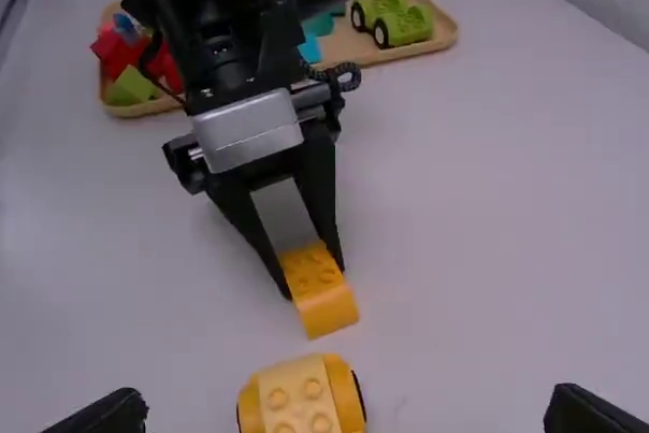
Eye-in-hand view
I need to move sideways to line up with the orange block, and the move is 0.015 metres left.
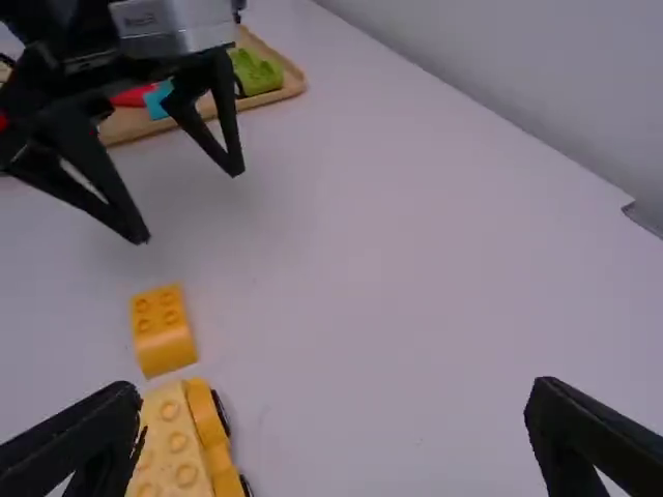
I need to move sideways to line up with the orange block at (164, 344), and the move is 0.102 metres left.
